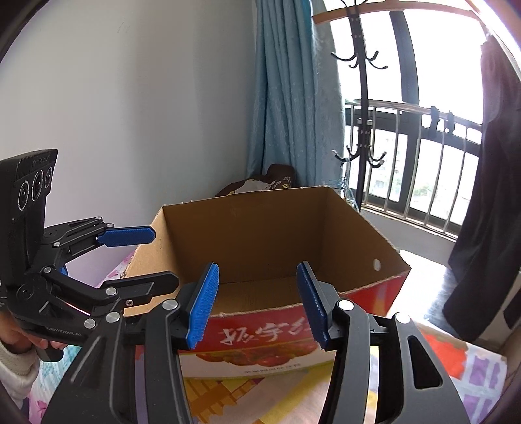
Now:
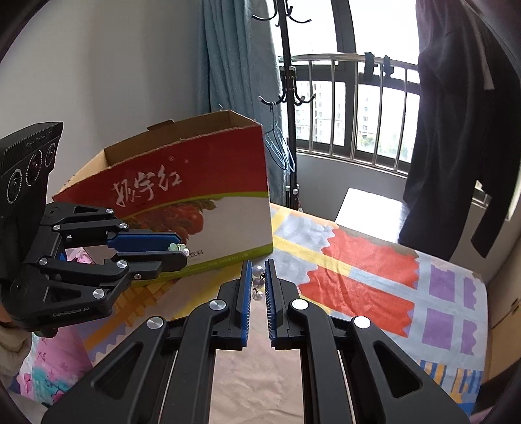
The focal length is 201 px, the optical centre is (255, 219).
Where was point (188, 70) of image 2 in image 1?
[243, 98]
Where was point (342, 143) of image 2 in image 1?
[397, 199]
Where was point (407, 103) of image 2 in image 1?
[464, 162]
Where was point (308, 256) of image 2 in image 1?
hidden
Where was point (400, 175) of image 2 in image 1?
[449, 238]
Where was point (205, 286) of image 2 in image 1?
[293, 388]
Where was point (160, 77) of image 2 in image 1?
[214, 102]
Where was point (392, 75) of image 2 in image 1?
[454, 132]
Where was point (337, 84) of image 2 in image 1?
[400, 136]
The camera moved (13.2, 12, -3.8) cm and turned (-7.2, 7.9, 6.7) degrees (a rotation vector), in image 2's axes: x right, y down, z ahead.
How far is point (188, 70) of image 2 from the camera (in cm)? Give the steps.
In image 1: (243, 98)
Lens distortion: too large to triangulate
Depth by eye ≈ 97.9 cm
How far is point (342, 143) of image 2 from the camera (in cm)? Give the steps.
In image 1: (397, 199)
Lens distortion: too large to triangulate
Depth by eye ≈ 100.6 cm
